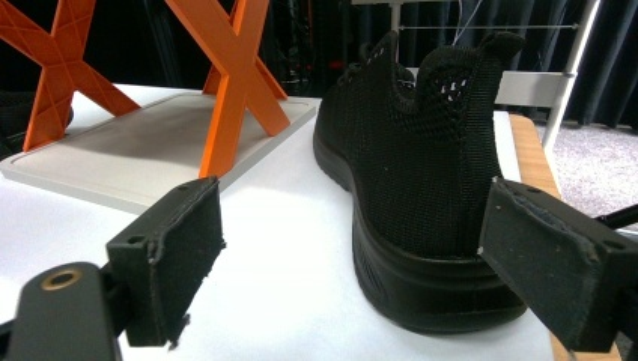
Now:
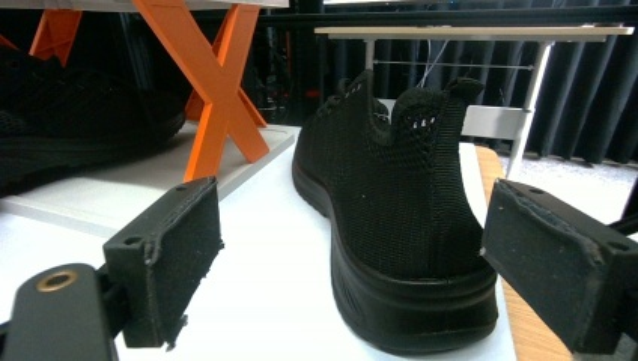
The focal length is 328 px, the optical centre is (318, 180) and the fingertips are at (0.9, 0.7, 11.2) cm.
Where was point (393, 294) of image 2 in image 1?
[417, 272]
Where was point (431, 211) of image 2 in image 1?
[459, 184]
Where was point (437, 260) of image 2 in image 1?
[464, 238]
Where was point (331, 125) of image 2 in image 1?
[353, 94]
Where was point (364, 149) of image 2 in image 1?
[387, 119]
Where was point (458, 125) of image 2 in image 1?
[492, 88]
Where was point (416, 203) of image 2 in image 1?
[443, 176]
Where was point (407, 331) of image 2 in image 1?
[431, 310]
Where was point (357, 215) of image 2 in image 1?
[380, 190]
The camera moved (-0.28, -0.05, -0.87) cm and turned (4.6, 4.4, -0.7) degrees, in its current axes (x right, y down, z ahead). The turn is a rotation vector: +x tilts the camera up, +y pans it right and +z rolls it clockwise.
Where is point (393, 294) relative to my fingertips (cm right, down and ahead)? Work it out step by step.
Same point in image 1: (417, 272)
Lens distortion: small
Without the rotation = (417, 272) rotated by (-4.6, -4.4, 0.7) degrees = (391, 300)
Shift in y = 300 − 294 = 6 px, too small to triangulate
Depth ≈ 14.6 cm
Right of the camera = (x − centre x) × depth ÷ focal length = (393 − 318) × 14.6 ÷ 328 = 3.3 cm
Down from the camera = (y − centre y) × depth ÷ focal length = (294 − 180) × 14.6 ÷ 328 = 5.1 cm
Offset = (right, down, depth) − fingertips = (3.3, 5.1, 14.6) − (0.9, 0.7, 11.2) = (2.4, 4.4, 3.4) cm
Between the fingers? no
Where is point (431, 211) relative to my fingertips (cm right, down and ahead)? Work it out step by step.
Same point in image 1: (459, 184)
Lens distortion: small
Without the rotation = (459, 184) rotated by (-4.6, -4.4, 0.7) degrees = (430, 211)
Shift in x = 430 − 431 = -1 px, too small to triangulate
Depth ≈ 14.0 cm
Right of the camera = (x − centre x) × depth ÷ focal length = (431 − 318) × 14.0 ÷ 328 = 4.8 cm
Down from the camera = (y − centre y) × depth ÷ focal length = (211 − 180) × 14.0 ÷ 328 = 1.3 cm
Offset = (right, down, depth) − fingertips = (4.8, 1.3, 14.0) − (0.9, 0.7, 11.2) = (3.9, 0.6, 2.8) cm
Between the fingers? no
